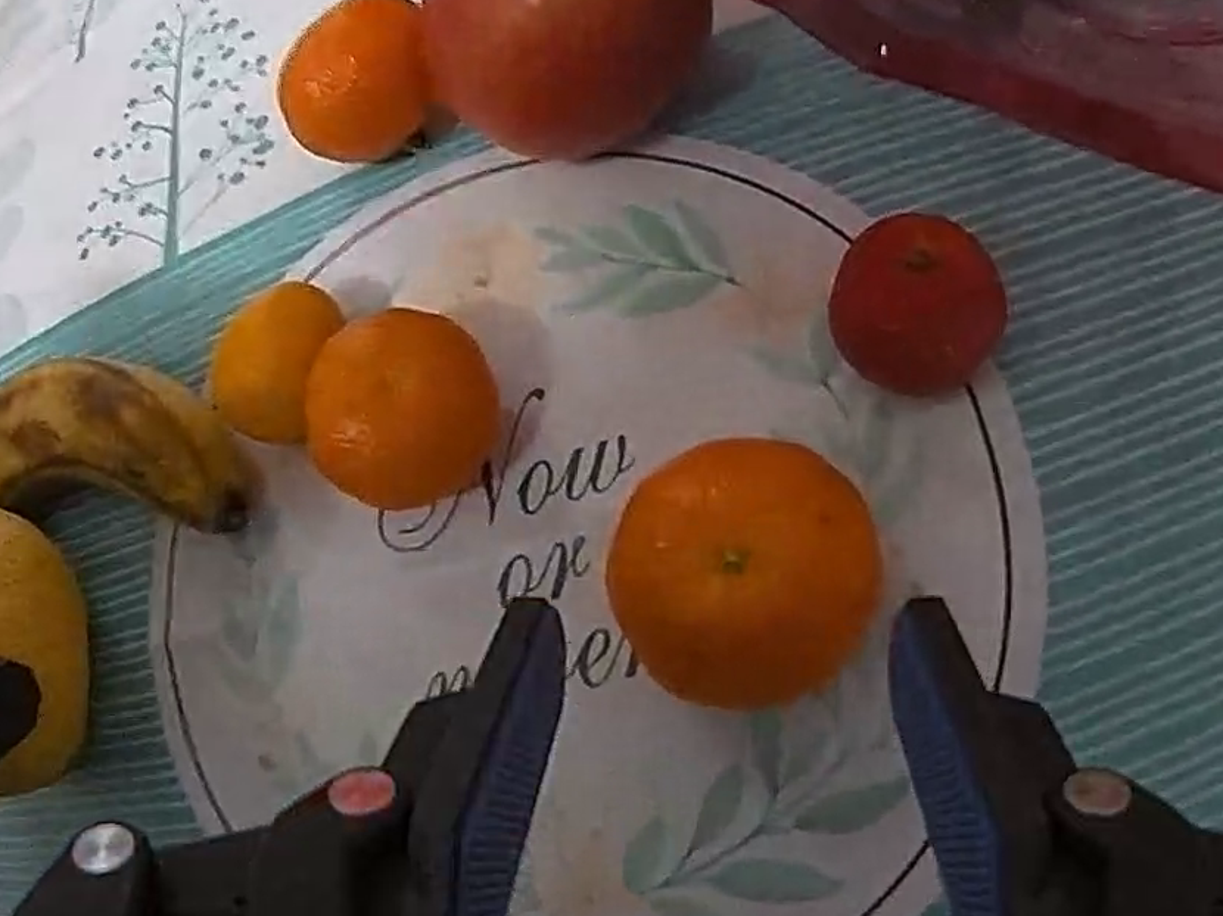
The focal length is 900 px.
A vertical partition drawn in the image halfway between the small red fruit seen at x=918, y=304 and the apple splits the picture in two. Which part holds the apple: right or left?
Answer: Left.
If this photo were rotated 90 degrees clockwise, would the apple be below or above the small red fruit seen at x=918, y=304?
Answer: Above.
